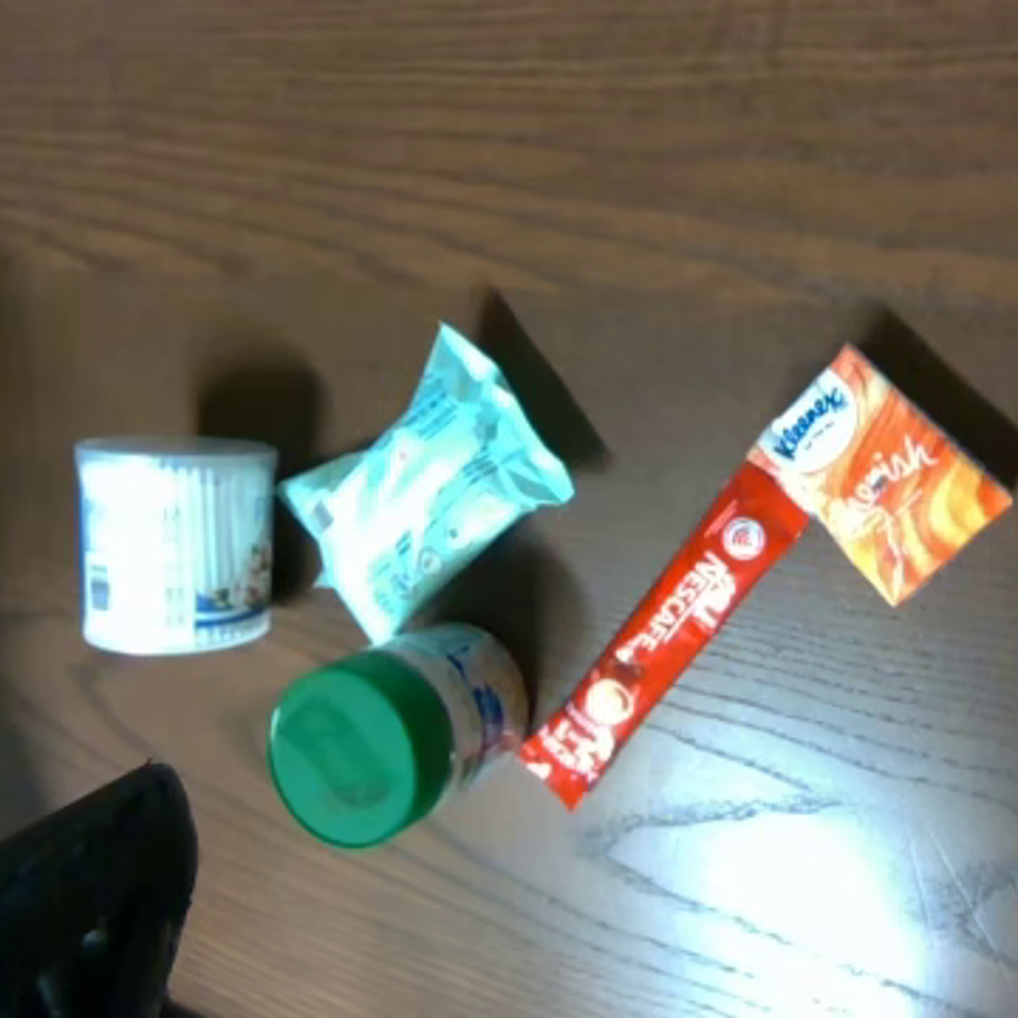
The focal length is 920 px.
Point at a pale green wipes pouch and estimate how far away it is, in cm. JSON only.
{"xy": [402, 507], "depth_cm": 36.6}
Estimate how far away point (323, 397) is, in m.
0.415
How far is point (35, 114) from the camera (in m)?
0.471
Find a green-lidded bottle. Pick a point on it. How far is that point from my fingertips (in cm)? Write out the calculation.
Where the fingertips would meet: pixel (640, 842), depth: about 9.5 cm
Green-lidded bottle: pixel (397, 722), depth: about 31.0 cm
Ahead = object depth - fingertip depth = 31.0 - 9.5 = 21.5 cm
Right of the fingertips: about -8.2 cm
Down from the fingertips: about 3.9 cm
Total distance = sqrt(ahead^2 + right^2 + down^2) = sqrt(21.5^2 + (-8.2)^2 + 3.9^2) = 23.3 cm
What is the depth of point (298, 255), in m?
0.415
